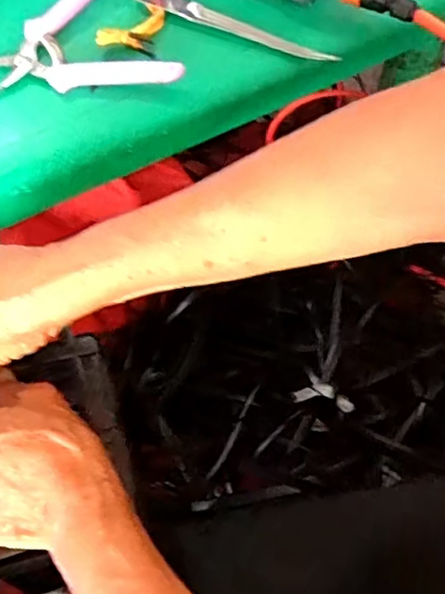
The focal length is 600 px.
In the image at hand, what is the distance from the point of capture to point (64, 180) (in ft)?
1.365

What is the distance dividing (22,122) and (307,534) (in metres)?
0.369

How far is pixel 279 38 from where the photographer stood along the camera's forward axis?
18.31 inches

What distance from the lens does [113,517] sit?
0.885ft

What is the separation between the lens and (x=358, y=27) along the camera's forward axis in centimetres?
48.0

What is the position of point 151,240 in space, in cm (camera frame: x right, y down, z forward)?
(-3.4, -2.7, 28.4)

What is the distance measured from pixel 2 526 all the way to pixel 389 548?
277mm

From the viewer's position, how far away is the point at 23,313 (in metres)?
0.291

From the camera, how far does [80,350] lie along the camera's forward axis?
374 millimetres

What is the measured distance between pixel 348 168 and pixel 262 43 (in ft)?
0.790

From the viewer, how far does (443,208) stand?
0.925ft

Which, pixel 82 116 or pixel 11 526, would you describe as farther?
pixel 82 116

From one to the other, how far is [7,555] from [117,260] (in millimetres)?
171

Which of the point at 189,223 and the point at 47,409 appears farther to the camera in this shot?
the point at 47,409

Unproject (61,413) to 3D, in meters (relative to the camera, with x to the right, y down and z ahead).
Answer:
(-0.084, 0.061, 0.308)

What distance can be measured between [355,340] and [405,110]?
536 millimetres

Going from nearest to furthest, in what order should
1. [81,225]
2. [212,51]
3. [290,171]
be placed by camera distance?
[290,171] < [212,51] < [81,225]

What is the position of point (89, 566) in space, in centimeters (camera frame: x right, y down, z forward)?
(-5.8, 11.7, 25.9)

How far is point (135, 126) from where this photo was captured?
1.416 ft

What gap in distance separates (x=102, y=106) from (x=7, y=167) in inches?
3.24

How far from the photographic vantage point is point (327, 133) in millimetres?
283

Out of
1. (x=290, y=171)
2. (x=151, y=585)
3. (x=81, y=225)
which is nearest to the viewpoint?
(x=151, y=585)

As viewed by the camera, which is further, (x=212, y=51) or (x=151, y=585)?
(x=212, y=51)
